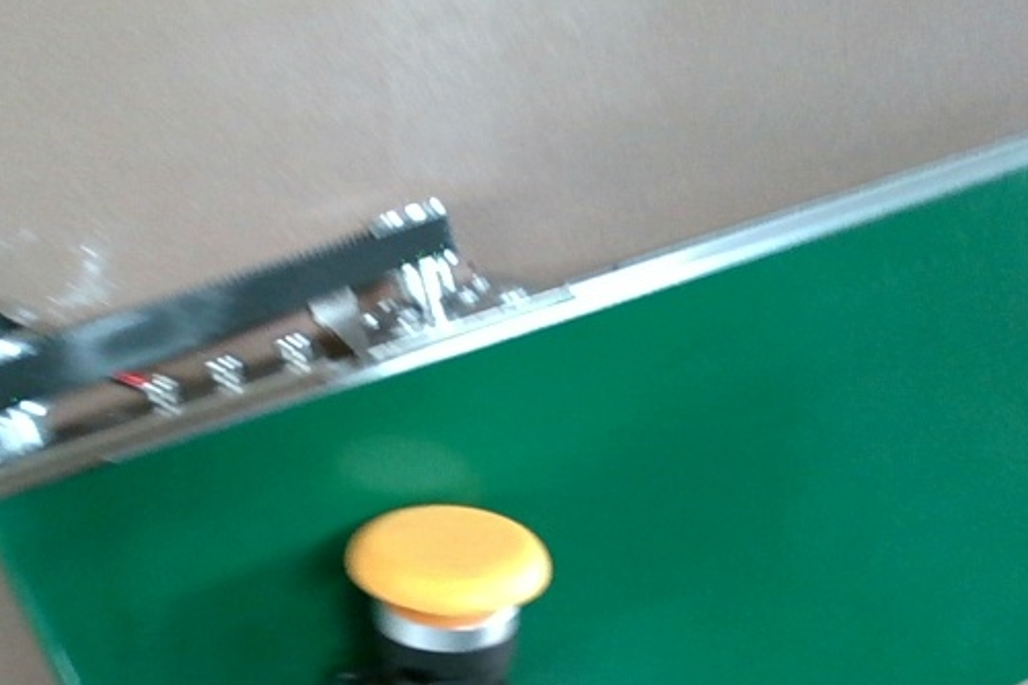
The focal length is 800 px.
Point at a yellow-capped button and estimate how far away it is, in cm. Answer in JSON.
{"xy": [443, 564], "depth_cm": 16.5}
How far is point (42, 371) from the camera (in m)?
0.156
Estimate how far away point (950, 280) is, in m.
0.190
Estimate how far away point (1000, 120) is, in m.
0.260
